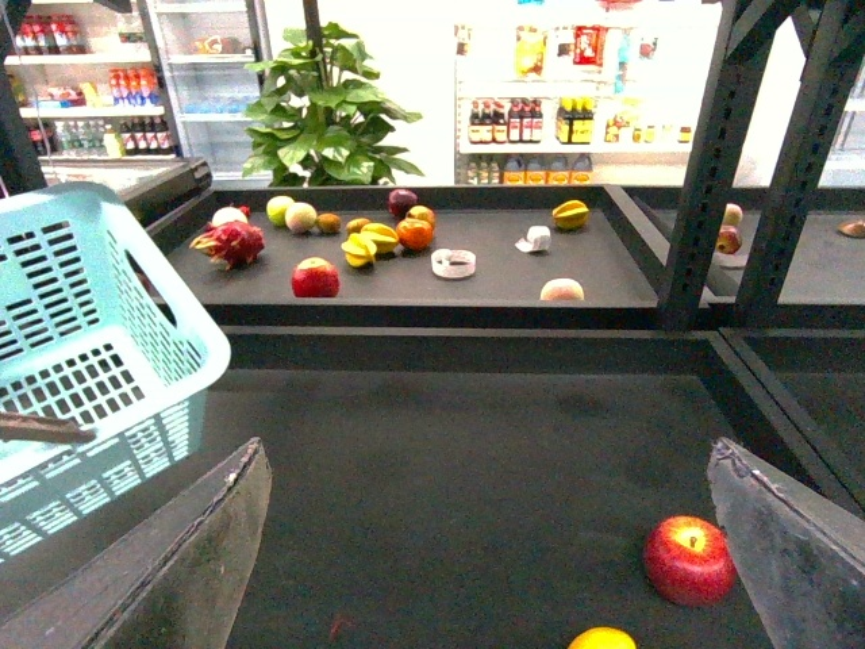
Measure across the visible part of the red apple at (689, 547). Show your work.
True size ~ 8.1 cm
Opposite edges: (689, 515), (689, 606)
Size in the image = 606 - 515 = 91 px
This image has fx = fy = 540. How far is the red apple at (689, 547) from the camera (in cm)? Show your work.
Distance from the camera = focal length * true size / size in the image = 540 * 8.1 / 91 = 48.1 cm
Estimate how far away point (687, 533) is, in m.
0.510
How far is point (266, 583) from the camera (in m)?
0.546
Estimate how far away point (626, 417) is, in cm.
75.5
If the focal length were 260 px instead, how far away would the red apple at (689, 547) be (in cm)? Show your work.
Distance from the camera = focal length * true size / size in the image = 260 * 8.1 / 91 = 23.1 cm
